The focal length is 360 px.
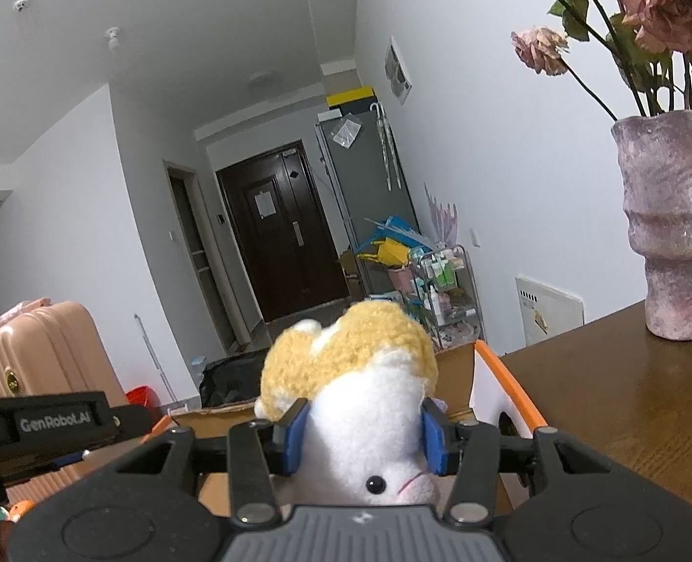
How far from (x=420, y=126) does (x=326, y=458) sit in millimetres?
2019

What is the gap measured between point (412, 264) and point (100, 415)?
1.973m

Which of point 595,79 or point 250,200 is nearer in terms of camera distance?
point 595,79

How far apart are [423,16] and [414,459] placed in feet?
5.275

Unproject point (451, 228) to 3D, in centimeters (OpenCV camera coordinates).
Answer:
(56.7, -29.4, 190.8)

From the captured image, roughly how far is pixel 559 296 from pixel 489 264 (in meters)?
0.579

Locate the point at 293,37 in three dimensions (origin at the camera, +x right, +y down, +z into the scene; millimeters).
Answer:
(-478, -2138, 2623)

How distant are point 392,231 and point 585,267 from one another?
1.552 meters

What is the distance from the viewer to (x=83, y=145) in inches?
84.01

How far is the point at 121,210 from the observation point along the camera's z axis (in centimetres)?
222.9

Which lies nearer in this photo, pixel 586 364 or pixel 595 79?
pixel 586 364

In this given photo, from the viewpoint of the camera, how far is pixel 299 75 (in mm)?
3502

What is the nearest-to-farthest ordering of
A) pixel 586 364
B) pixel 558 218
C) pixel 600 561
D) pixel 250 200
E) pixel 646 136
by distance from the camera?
pixel 600 561 < pixel 646 136 < pixel 586 364 < pixel 558 218 < pixel 250 200

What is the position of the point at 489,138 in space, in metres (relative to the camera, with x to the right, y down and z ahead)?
(0.481, -0.502, 1.111)

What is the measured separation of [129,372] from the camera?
2395 mm

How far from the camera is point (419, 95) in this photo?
5.466ft

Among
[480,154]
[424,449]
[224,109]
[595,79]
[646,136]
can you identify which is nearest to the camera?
[424,449]

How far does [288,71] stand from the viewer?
3338mm

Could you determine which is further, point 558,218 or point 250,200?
point 250,200

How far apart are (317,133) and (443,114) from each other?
1413mm

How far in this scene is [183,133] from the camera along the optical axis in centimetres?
360.0

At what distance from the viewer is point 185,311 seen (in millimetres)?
2700

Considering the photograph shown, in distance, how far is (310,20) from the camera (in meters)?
2.410
